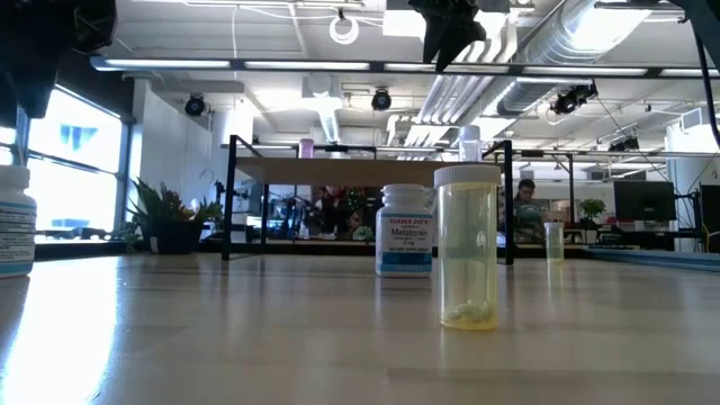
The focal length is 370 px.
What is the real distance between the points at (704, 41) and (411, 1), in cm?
38.5
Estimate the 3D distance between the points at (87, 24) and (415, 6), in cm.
46.4
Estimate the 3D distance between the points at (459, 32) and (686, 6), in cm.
27.9
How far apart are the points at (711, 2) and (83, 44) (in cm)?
67.1
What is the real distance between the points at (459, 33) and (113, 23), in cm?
47.2
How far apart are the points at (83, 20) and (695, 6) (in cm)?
65.0
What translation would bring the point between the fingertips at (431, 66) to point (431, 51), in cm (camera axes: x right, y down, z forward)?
-0.6, -1.2, -3.1
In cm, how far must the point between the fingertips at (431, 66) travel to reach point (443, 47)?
4.5
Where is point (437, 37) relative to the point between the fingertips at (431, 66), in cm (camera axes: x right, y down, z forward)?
0.0, -2.8, -4.3
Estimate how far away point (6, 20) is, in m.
0.26
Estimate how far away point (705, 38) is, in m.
0.43
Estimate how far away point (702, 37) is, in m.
0.43
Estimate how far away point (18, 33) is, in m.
0.27
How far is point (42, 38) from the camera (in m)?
0.29
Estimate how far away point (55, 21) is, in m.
0.28
